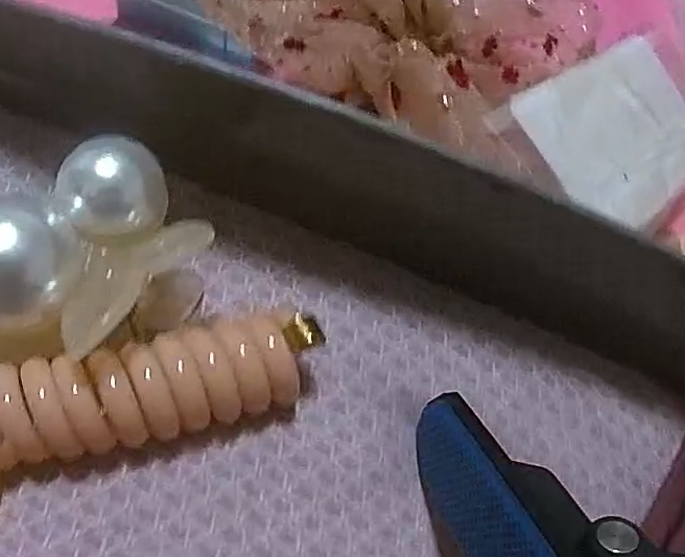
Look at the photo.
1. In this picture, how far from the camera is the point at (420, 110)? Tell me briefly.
Maybe 12.5 centimetres.
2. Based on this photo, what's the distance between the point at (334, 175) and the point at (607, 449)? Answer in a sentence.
The distance is about 8.2 centimetres.
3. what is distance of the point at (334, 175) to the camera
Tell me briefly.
Around 11.6 centimetres.
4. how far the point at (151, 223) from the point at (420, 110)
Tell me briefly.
~5.8 centimetres
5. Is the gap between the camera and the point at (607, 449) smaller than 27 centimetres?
yep
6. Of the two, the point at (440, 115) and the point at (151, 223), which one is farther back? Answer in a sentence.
The point at (440, 115), it's more distant.
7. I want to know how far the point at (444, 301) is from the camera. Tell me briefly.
Roughly 13.3 centimetres from the viewpoint.
